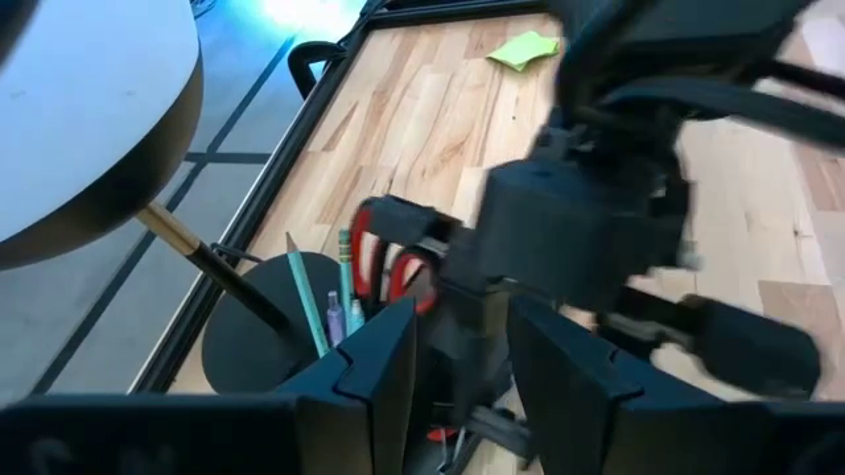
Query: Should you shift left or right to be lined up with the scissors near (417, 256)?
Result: left
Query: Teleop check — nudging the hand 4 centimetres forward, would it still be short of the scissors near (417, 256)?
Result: yes
